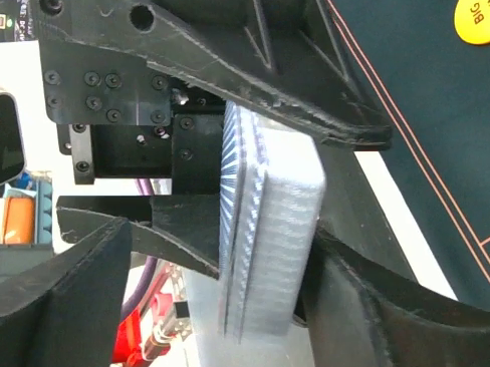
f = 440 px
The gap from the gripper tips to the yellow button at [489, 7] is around 10.6 inches.
